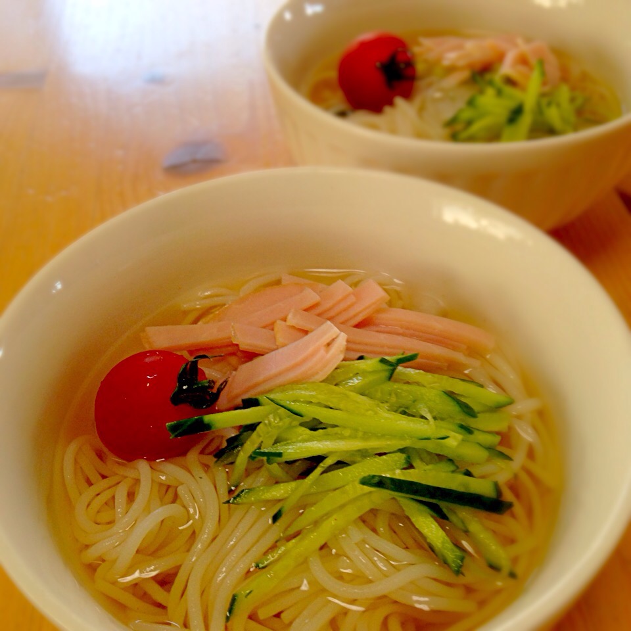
**How far is the red cherry tomato at pixel <142, 407> from where the picture was taken, in inches? Leave out the unit.**
9.4

**How far away does the spot at <301, 436> sit from the point where this was shot, in inches? Leave out the unit.**
9.1

**Range to the sliced ham strip at pixel <386, 343>, in inches? Leave out the unit.**
9.9

**Give the depth of the green cucumber strip at pixel <370, 447> relative to the camera. I need it in inches. Leave out the unit.**
8.9

**quick q: the spot at <260, 499> under 20 inches from the cam? Reply YES or NO.**
YES.

